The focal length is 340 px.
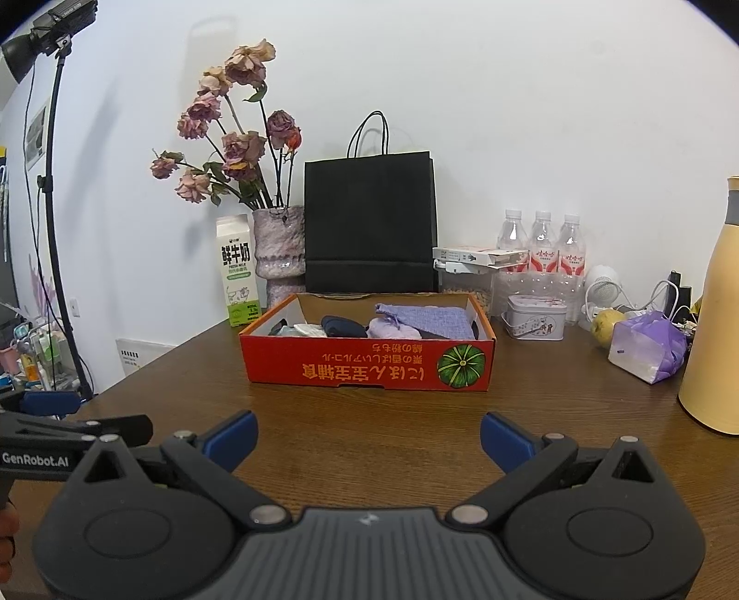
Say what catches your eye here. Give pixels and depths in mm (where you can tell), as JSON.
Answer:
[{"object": "purple bag", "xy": [649, 346], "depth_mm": 377}, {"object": "tin", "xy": [536, 318], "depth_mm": 548}, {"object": "yellow thermos", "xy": [713, 323]}, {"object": "pear", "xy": [607, 325], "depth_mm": 474}, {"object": "red cardboard box", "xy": [369, 364], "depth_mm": 418}, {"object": "light stand", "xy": [48, 184]}]

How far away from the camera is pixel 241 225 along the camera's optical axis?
2.162ft

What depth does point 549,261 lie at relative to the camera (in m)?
0.587

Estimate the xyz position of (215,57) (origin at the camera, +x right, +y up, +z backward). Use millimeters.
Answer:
(-431, 771, -652)

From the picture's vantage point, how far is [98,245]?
1.009m

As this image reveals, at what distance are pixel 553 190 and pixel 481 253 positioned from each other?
0.812ft

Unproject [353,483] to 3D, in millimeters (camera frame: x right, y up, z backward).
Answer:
(-14, -130, -278)

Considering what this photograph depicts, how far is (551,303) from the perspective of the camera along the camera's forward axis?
0.554 metres

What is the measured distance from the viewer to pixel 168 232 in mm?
881

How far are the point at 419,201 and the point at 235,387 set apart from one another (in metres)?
0.421

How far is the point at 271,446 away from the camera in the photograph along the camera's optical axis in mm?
328

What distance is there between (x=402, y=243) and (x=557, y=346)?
0.328 metres

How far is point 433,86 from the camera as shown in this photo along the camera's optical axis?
571mm

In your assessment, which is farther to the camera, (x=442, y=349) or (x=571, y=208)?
(x=571, y=208)

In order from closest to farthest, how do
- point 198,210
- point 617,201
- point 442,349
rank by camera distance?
point 442,349, point 617,201, point 198,210

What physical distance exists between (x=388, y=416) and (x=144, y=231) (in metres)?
1.021

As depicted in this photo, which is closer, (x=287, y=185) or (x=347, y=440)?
(x=347, y=440)

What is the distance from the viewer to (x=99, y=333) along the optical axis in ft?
3.870
